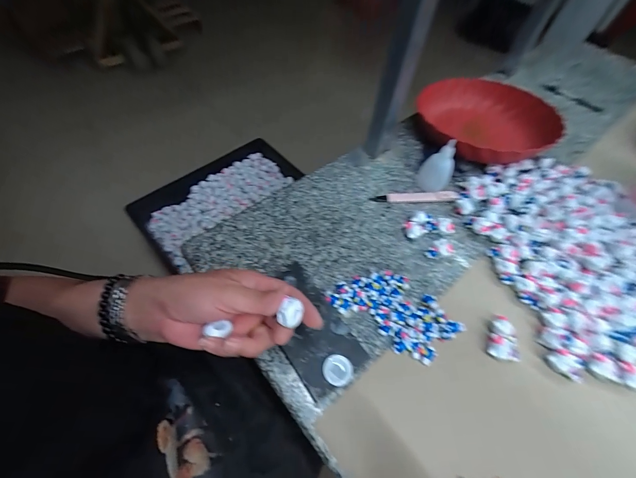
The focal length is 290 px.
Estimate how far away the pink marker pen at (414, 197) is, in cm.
46.6
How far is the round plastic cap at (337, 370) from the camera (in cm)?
30.6
